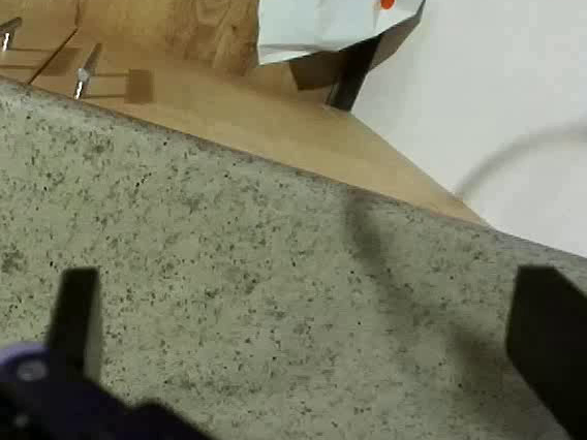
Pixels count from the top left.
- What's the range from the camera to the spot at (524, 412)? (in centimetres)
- 61.4 cm
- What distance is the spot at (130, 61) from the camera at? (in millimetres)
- 997 mm
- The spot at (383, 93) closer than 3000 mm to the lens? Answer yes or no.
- yes
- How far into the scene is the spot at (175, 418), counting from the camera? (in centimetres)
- 9.5 cm
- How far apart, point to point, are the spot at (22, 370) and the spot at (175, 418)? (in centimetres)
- 2.9 cm
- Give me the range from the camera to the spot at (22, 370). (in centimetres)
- 10.9 cm
